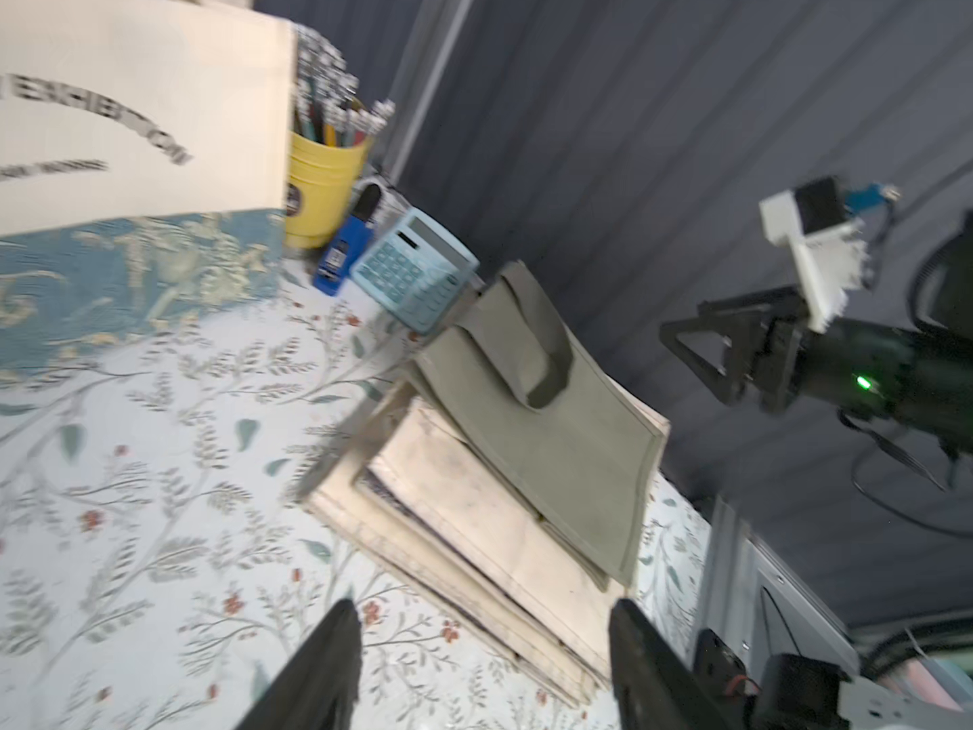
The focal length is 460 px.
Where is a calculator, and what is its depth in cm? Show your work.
Location: (416, 267)
Edge pixels: (380, 238), (452, 300)
Apparent size = √((452 − 380)² + (300 − 238)²) = 95 px
True size ≈ 12.1 cm
Depth = focal length × true size ÷ apparent size = 460 × 12.1 ÷ 95 = 58.6 cm
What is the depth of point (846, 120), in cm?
44.8
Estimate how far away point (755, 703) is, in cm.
43.8
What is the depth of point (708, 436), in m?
0.678
